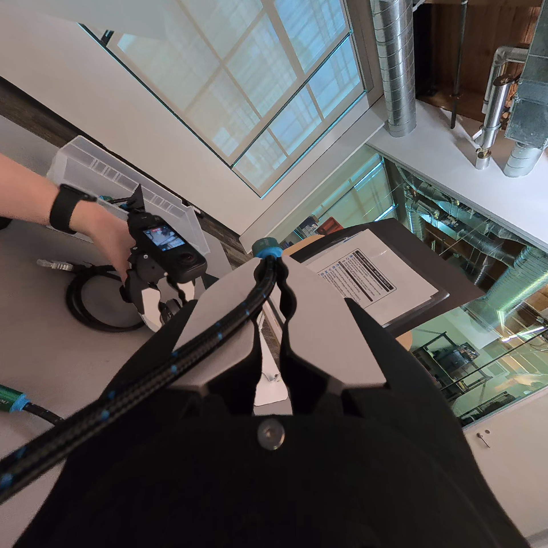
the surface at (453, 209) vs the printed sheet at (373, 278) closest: printed sheet at (373, 278)
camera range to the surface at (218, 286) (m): 0.10
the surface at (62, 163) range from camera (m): 0.46
